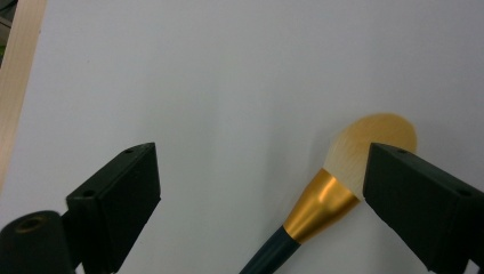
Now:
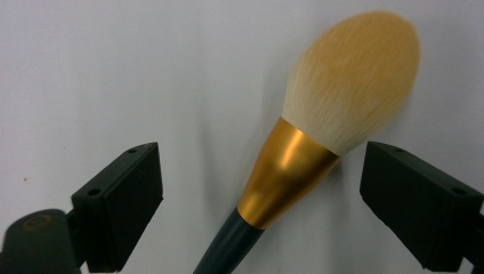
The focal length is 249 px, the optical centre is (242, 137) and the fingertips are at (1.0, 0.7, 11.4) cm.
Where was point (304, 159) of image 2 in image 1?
[336, 198]
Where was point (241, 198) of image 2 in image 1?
[287, 219]
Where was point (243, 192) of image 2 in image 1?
[288, 215]
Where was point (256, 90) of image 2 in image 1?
[306, 147]
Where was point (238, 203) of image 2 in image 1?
[283, 223]
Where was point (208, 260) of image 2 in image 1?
[254, 262]
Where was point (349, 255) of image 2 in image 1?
out of view
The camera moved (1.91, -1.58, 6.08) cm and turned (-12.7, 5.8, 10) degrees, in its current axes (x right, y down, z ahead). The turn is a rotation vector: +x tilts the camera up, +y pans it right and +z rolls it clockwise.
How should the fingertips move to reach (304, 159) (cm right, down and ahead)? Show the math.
In image 1: (336, 198)
Lens distortion: small
Without the rotation = (336, 198) rotated by (12.7, -5.8, -10) degrees = (310, 127)
Disparity in y = 127 - 159 = -32 px
Pixels from centre = 127 - 137 = -10 px
Depth = (focal length · move down - pixels from centre · move ahead) / disparity = (249 · (-1.58) - (-10) · 6.08) / (-32) = (-393.42 - (-60.8)) / (-32) = -332.62 / (-32) = 10.4 cm
Right of the camera = (x - centre x) · depth / focal length = (304 - 242) · 10.4 / 249 = 2.6 cm
Down from the camera = (y - centre y) · depth / focal length = (159 - 137) · 10.4 / 249 = 0.9 cm
Offset = (right, down, depth) - fingertips = (2.6, 0.9, 10.4) - (1.0, 0.7, 11.4) = (1.6, 0.2, -1.0) cm
Would closing now pinch that exact spot? yes
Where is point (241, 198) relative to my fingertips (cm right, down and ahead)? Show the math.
In image 1: (287, 219)
Lens distortion: small
Without the rotation = (287, 219) rotated by (12.7, -5.8, -10) degrees = (268, 154)
Disparity in y = 154 - 198 = -44 px
Pixels from centre = 154 - 137 = 17 px
Depth = (focal length · move down - pixels from centre · move ahead) / disparity = (249 · (-1.58) - 17 · 6.08) / (-44) = (-393.42 - 103.36) / (-44) = -496.78 / (-44) = 11.3 cm
Right of the camera = (x - centre x) · depth / focal length = (241 - 242) · 11.3 / 249 = 0.0 cm
Down from the camera = (y - centre y) · depth / focal length = (198 - 137) · 11.3 / 249 = 2.8 cm
Offset = (right, down, depth) - fingertips = (0.0, 2.8, 11.3) - (1.0, 0.7, 11.4) = (-1.0, 2.1, -0.1) cm
Would closing now pinch that exact spot? no
